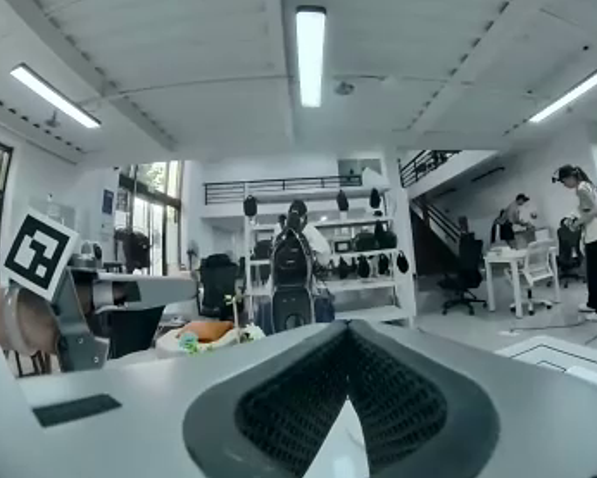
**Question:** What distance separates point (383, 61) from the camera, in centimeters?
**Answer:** 213.8 cm

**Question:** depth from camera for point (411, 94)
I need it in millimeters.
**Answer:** 2684 mm

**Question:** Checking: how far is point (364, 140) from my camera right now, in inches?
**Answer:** 149.0 in

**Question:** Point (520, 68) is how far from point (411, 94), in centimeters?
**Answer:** 138.0 cm

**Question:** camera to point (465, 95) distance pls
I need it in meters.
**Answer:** 2.585 m

